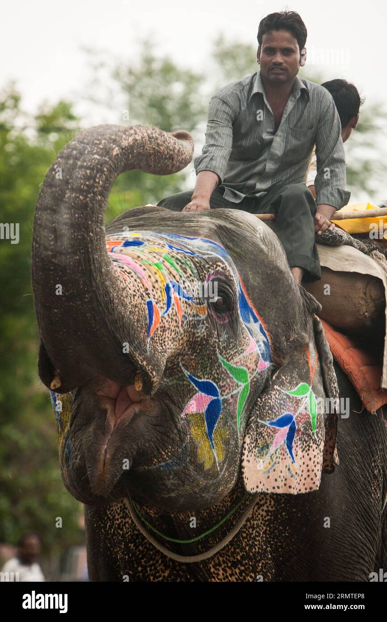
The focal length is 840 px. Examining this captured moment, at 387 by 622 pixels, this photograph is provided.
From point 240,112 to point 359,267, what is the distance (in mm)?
757

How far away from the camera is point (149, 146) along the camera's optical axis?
7.29 feet

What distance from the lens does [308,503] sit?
280 cm

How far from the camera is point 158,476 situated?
90.5 inches

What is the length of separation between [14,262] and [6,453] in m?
3.35

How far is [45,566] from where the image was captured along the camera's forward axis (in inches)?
627

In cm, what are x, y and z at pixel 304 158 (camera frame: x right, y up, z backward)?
(44, 60, -331)

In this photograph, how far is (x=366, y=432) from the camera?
3117 mm

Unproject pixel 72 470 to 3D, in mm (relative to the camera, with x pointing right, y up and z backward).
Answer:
(-331, -436, -2291)

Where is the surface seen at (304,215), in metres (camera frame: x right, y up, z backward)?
(0.40, 0.34, -3.00)

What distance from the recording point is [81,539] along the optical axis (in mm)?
17141

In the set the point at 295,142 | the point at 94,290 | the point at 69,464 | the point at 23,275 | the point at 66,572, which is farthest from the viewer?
the point at 66,572

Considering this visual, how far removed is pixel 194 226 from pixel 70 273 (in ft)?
2.68

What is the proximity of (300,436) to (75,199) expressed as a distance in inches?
46.4

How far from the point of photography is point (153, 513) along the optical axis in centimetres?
270

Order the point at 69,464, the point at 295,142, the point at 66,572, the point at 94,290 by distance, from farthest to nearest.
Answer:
1. the point at 66,572
2. the point at 295,142
3. the point at 69,464
4. the point at 94,290

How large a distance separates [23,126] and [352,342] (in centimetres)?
1265

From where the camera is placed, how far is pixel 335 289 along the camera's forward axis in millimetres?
3213

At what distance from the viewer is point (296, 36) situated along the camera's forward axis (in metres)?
3.12

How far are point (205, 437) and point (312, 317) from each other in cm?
72

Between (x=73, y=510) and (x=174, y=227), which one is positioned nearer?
(x=174, y=227)

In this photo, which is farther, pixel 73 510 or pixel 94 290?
pixel 73 510

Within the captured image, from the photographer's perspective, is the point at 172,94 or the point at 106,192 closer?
the point at 106,192
